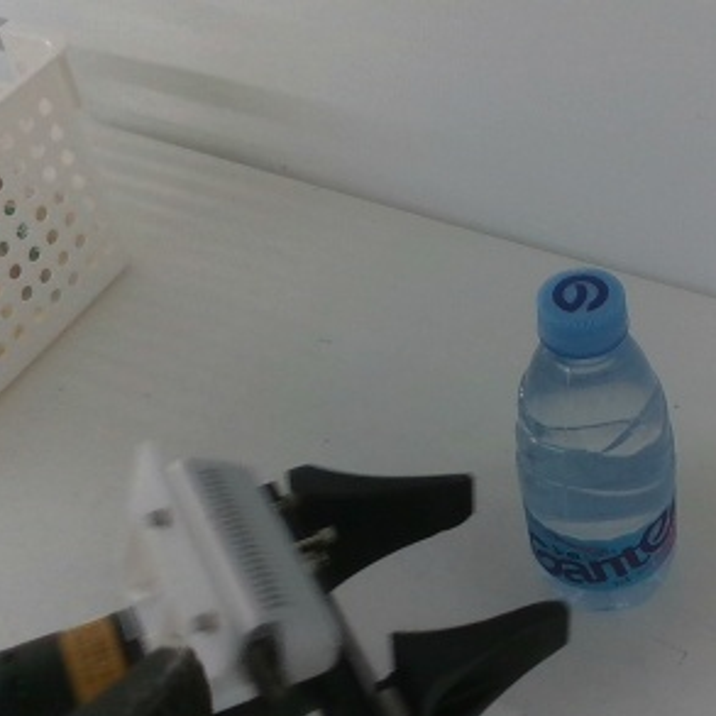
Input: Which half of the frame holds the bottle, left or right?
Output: right
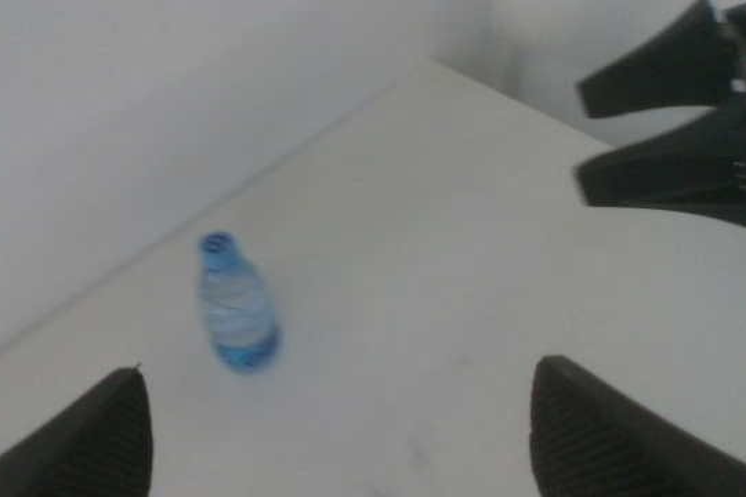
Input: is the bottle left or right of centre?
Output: left
